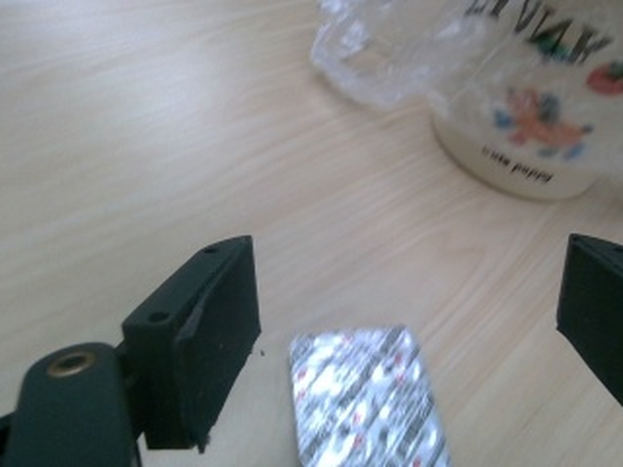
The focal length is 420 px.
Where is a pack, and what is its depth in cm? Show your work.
Position in the image: (368, 399)
Edges: (295, 407), (430, 395)
Size in the image = sqrt((430 - 295)^2 + (407 - 395)^2) = 136 px
True size ≈ 5.7 cm
Depth = focal length * true size / size in the image = 420 * 5.7 / 136 = 17.6 cm
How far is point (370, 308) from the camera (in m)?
0.208
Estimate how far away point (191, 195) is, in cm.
22.7
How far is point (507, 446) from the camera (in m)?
0.181
